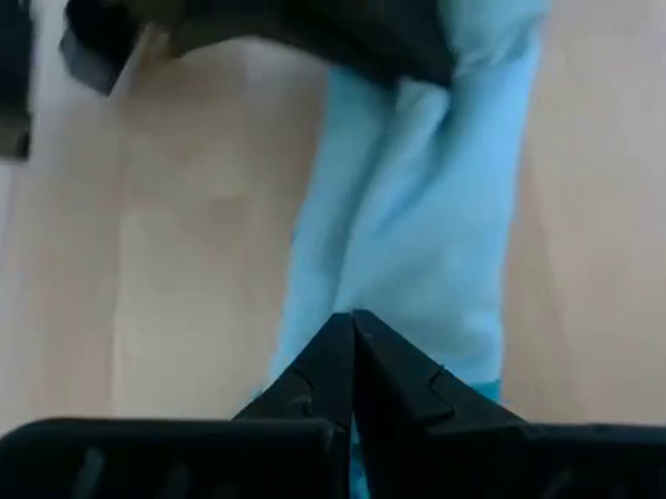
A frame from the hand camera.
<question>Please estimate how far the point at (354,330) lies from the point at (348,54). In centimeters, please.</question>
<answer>It comes to 8.4 cm.</answer>
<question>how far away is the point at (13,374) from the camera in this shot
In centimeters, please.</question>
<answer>14.6 cm or so.</answer>
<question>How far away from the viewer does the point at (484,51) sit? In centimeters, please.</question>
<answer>13.4 cm or so.</answer>
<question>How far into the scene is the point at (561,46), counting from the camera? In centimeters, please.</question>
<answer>I'd estimate 15.5 cm.</answer>
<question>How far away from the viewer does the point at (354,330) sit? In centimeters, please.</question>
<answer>The point at (354,330) sits about 9.2 cm away.</answer>
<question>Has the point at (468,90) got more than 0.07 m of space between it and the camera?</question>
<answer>yes</answer>
